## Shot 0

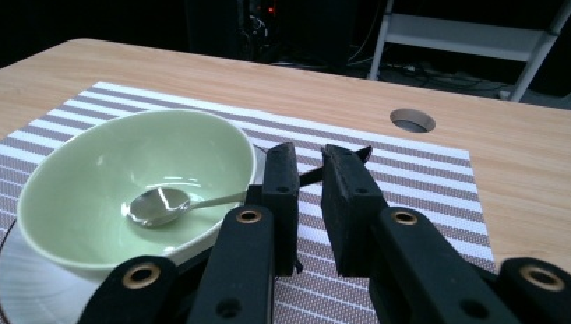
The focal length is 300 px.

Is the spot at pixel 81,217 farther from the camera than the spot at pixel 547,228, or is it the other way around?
I'd go with the spot at pixel 547,228.

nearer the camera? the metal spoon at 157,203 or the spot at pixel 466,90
It looks like the metal spoon at 157,203 is nearer.

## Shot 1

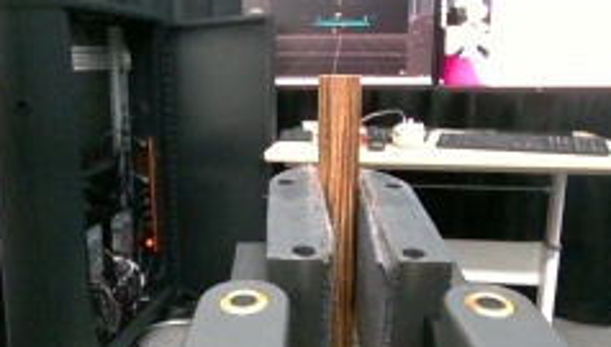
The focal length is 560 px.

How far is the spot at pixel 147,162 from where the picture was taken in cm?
The spot at pixel 147,162 sits about 200.4 cm away.

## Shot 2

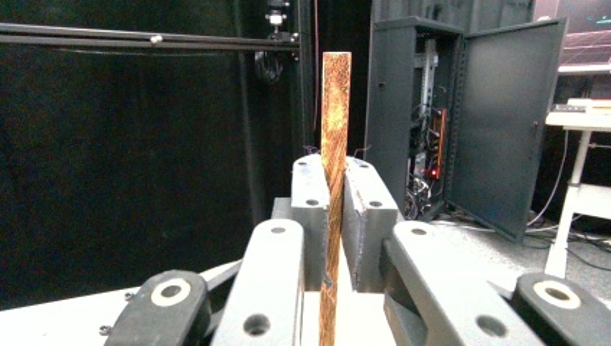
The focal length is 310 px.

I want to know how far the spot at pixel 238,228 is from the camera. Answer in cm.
It's about 139.4 cm away.

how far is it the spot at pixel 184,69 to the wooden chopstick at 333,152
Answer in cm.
About 112.9 cm apart.

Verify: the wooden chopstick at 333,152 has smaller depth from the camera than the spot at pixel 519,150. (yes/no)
yes

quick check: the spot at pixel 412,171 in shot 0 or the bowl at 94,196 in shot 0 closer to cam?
Looks like the bowl at 94,196 in shot 0.

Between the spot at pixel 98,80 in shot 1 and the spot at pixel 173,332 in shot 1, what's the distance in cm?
My estimate is 91.8 cm.

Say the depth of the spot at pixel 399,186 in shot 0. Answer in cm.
26.2 cm from the camera.

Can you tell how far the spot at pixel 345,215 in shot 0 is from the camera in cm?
Approximately 7.8 cm.

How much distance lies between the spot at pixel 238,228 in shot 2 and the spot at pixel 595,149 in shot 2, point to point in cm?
Roughly 170.0 cm in a straight line.

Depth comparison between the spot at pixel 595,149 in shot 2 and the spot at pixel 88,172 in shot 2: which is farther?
the spot at pixel 595,149 in shot 2

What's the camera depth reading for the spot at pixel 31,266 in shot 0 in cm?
About 17.4 cm from the camera.

